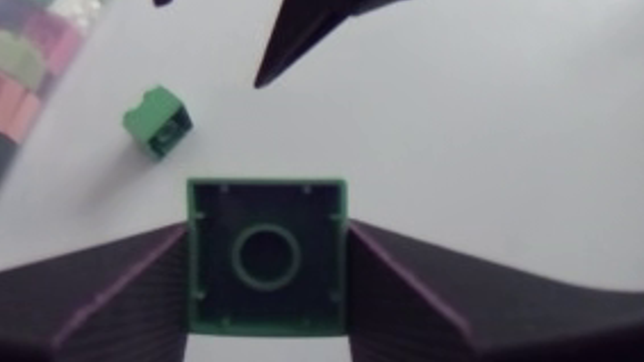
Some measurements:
depth of the spot at (308, 349)
Give it in inches. Roughly is fine.
Answer:
10 in
The spot at (230, 221) or the spot at (351, 112): which one is nearer the camera?
Answer:
the spot at (230, 221)
Where along the depth axis is the green brick located at (269, 253), counting from the camera, in inches? Roughly is fine.
Answer:
4 in
Would you say the spot at (265, 162) or the spot at (281, 187) is farther from the camera?
Answer:
the spot at (265, 162)
